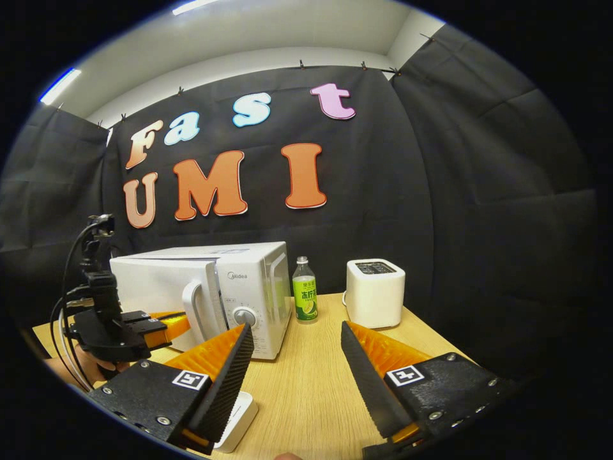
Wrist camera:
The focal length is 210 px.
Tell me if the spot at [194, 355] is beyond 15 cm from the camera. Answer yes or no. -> No
